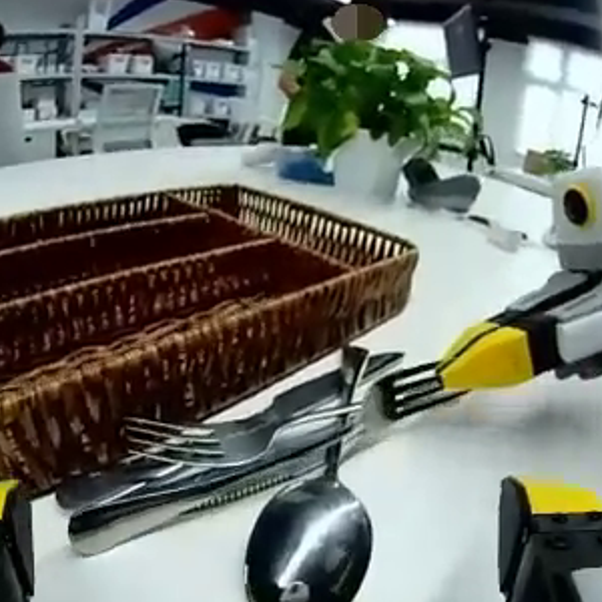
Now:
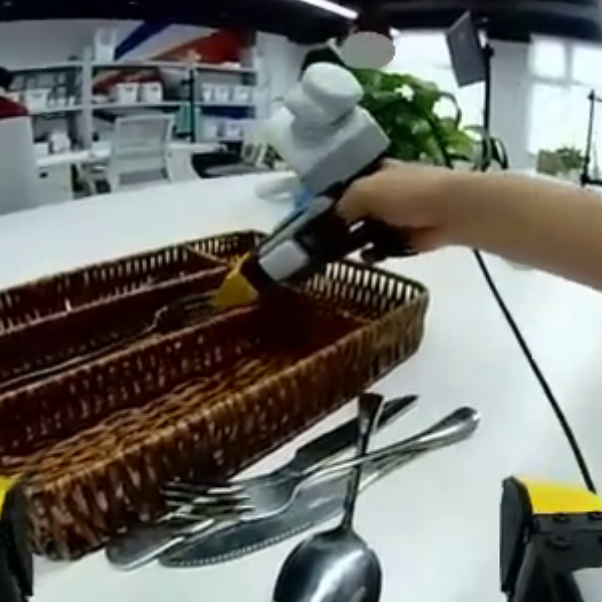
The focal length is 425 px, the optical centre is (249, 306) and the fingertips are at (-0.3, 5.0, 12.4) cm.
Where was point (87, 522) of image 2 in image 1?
[36, 458]
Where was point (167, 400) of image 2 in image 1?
[136, 339]
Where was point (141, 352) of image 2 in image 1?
[112, 282]
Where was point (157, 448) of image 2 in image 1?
[120, 373]
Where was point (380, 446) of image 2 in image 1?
[366, 396]
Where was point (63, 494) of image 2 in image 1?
[9, 418]
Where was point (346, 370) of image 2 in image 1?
[330, 316]
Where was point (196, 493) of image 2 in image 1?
[162, 432]
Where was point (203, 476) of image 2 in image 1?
[171, 417]
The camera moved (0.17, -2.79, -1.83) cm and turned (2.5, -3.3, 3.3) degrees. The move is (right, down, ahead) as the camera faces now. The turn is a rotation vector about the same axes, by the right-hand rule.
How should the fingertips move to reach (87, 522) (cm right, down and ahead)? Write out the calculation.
Same point in image 1: (36, 458)
Lens distortion: too large to triangulate
Depth ≈ 16.4 cm
Right of the camera ≈ -7.3 cm
Down from the camera ≈ 9.8 cm
From the fingertips = (right, down, depth) − fingertips = (-7.3, 9.8, 16.4) − (-0.3, 5.0, 12.4) = (-7.0, 4.8, 4.0) cm
Is that point where the fingertips would close? no
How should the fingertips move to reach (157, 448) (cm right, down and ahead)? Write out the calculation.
Same point in image 1: (120, 373)
Lens distortion: too large to triangulate
Depth ≈ 18.0 cm
Right of the camera ≈ -4.1 cm
Down from the camera ≈ 6.4 cm
From the fingertips = (right, down, depth) − fingertips = (-4.1, 6.4, 18.0) − (-0.3, 5.0, 12.4) = (-3.8, 1.4, 5.6) cm
Is that point where the fingertips would close? no
